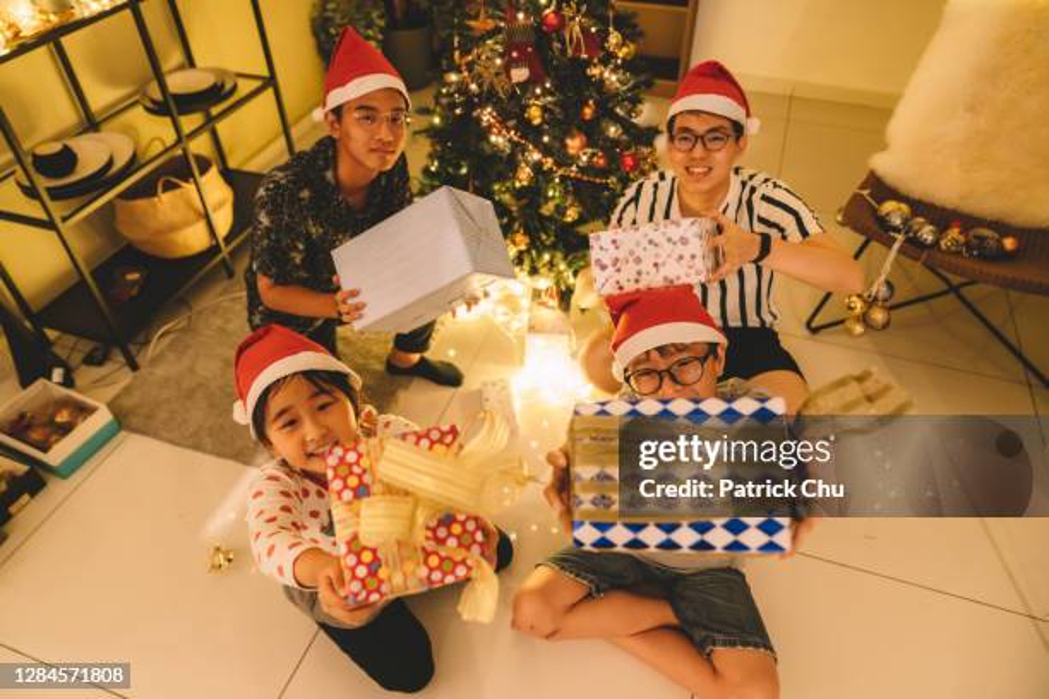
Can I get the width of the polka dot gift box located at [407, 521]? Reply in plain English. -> Side to side, the width of the polka dot gift box located at [407, 521] is about 0.24 m.
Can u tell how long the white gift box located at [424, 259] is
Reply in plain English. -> In real life, the white gift box located at [424, 259] is about 0.32 m long.
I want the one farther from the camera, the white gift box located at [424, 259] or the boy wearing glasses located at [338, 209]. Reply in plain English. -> Of the white gift box located at [424, 259] and the boy wearing glasses located at [338, 209], the camera is farther from the boy wearing glasses.
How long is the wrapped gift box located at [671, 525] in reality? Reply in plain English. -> The estimate for the length of the wrapped gift box located at [671, 525] is 0.36 m.
